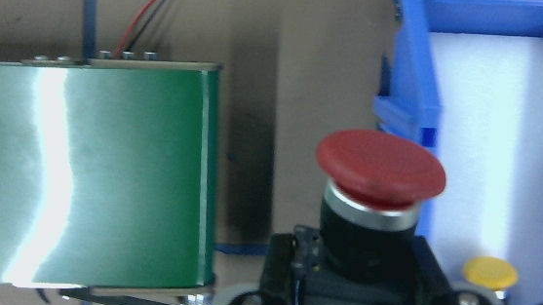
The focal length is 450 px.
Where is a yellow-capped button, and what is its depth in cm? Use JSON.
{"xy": [494, 274], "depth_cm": 34.7}
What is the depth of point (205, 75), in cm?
29.5
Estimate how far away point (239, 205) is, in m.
0.378
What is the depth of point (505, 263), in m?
0.354
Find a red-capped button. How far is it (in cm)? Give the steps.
Pixel: (380, 168)
Edge pixels: (317, 149), (441, 190)
Apparent size = √((441 - 317)² + (190 - 149)²) = 131 px
Physical size ≈ 4.0 cm
Depth = focal length · physical size / apparent size = 450 · 4.0 / 131 = 13.7 cm
